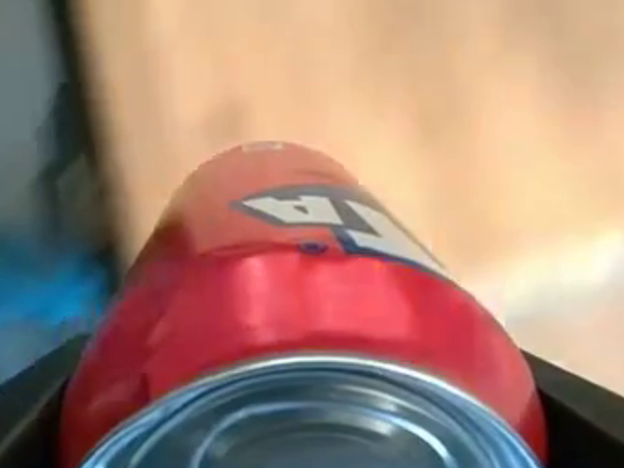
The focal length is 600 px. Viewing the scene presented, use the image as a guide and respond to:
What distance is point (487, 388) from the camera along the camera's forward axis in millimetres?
78

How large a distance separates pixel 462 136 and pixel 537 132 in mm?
44

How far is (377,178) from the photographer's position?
1.258 ft

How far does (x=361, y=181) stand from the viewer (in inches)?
15.13

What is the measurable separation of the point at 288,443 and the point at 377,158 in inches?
12.70

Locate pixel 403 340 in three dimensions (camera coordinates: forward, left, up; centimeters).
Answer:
(7.6, -1.1, -1.4)

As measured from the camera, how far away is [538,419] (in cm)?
7.8

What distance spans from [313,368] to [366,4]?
1.253 feet

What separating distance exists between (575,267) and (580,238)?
1.8 centimetres

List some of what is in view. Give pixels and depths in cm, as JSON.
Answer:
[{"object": "red soda can", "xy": [306, 328], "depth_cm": 7.4}]

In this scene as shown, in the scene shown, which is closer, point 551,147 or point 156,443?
point 156,443

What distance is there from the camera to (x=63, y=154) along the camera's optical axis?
401 mm

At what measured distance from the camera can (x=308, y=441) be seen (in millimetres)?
76

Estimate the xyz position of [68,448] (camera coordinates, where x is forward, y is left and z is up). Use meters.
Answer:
(0.068, 0.030, -0.026)

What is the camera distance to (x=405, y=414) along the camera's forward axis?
0.251 ft

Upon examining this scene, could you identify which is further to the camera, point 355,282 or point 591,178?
point 591,178

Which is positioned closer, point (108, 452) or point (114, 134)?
point (108, 452)

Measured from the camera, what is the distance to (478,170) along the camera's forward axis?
1.250ft
